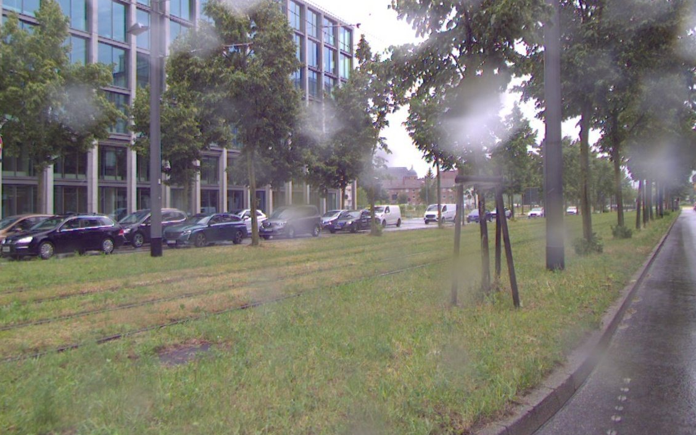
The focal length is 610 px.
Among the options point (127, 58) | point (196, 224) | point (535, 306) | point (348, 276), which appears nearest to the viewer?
point (535, 306)

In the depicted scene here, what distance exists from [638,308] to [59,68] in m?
26.9

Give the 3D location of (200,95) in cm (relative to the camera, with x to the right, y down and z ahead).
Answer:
(-495, -394, 1992)

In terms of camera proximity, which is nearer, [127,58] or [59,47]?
[59,47]

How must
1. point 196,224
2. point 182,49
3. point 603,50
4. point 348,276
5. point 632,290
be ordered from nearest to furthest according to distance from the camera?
point 632,290
point 348,276
point 603,50
point 182,49
point 196,224

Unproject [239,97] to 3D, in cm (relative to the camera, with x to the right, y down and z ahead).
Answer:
(-373, -394, 2039)

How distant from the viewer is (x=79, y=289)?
10.1 meters

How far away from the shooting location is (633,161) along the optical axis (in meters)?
36.1

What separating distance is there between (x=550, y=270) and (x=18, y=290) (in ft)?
29.8

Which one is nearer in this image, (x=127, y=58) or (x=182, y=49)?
(x=182, y=49)

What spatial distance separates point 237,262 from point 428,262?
4.44 metres

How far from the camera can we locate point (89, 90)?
28632 millimetres

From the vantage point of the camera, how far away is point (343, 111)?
30.4 meters

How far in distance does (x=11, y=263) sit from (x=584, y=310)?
1220cm

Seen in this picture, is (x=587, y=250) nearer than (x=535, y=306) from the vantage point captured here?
No

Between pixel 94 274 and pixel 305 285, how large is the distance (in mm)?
5077

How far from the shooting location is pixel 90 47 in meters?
42.7

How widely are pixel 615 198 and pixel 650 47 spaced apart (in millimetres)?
11002

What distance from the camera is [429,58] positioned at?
880 cm

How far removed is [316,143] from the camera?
4462 cm

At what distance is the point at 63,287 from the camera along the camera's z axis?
9.91 meters

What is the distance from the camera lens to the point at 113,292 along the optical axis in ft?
31.2

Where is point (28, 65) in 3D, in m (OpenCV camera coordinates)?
(-14.34, -6.54, 25.97)
